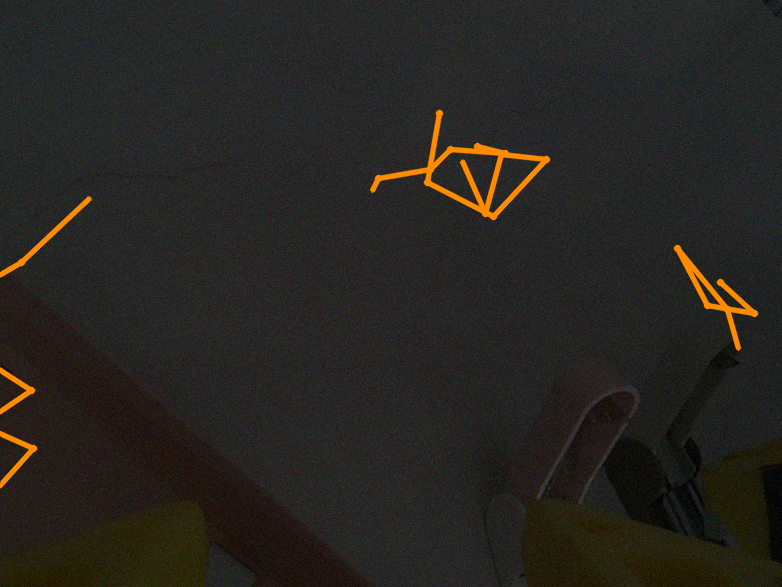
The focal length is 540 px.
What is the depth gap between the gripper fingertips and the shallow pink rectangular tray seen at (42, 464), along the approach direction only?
57 millimeters.
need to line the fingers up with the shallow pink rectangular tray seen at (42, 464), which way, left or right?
Left.
